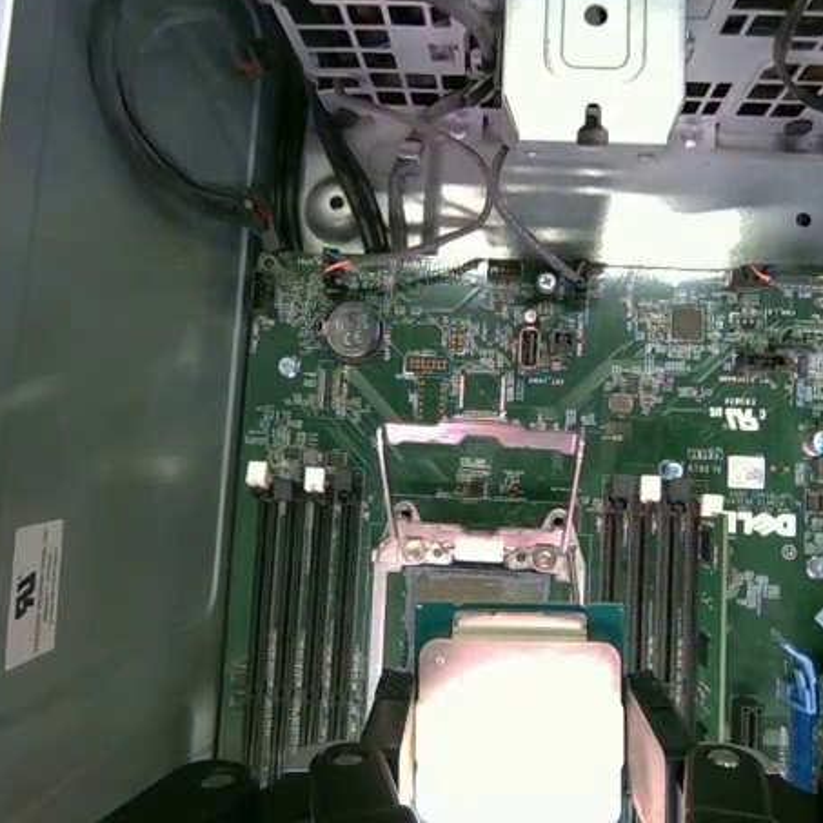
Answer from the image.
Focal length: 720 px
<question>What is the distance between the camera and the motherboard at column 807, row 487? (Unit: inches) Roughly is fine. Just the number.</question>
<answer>10</answer>
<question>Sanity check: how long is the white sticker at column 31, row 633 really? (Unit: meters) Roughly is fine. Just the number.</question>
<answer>0.03</answer>
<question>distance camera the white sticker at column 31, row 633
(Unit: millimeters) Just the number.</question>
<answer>155</answer>
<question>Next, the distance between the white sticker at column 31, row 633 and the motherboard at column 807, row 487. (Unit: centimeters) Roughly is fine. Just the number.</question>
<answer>24</answer>
